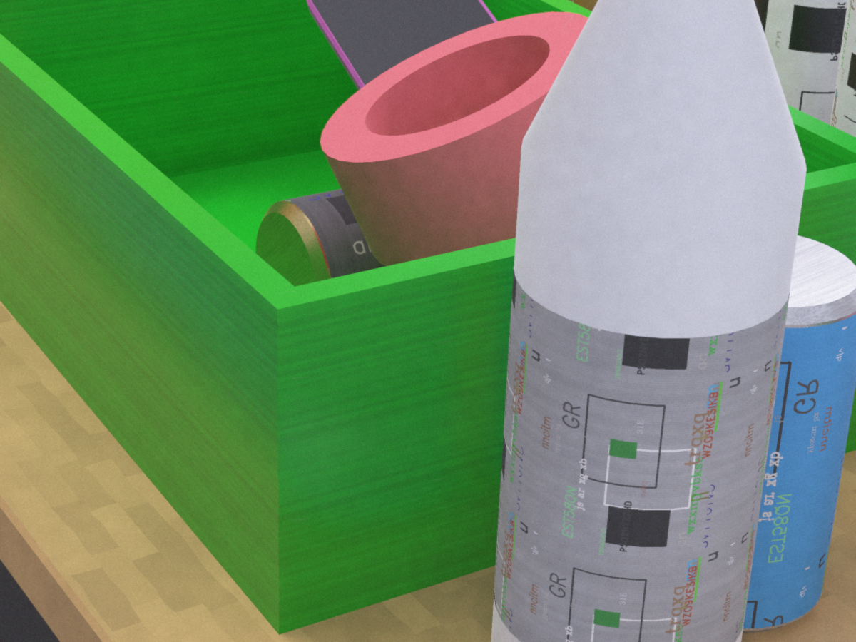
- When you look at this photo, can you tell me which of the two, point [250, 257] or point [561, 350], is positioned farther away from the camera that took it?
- Point [250, 257].
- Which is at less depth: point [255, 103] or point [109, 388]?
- Should be point [109, 388].
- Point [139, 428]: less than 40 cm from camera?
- No
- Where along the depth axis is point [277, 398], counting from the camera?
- Point [277, 398] sits about 55.6 cm away.
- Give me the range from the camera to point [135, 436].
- Maybe 68.3 cm.
